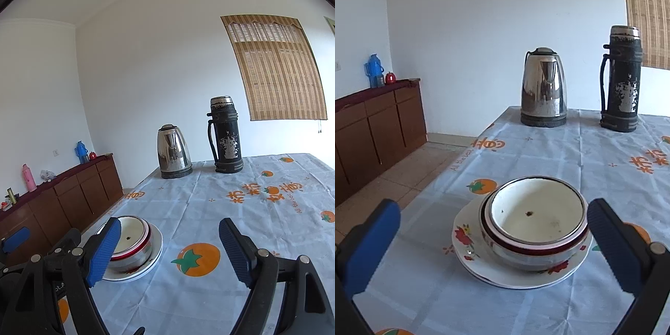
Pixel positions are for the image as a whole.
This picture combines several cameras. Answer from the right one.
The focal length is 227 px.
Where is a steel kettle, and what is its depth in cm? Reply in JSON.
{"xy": [543, 88], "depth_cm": 68.4}
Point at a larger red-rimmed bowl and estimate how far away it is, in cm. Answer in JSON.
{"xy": [528, 247], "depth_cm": 19.3}
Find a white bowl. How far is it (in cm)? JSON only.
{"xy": [538, 216], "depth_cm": 28.2}
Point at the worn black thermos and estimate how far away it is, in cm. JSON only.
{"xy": [623, 79], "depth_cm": 58.0}
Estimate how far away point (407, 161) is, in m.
2.288
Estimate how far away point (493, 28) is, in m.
1.940
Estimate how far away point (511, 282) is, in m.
0.195
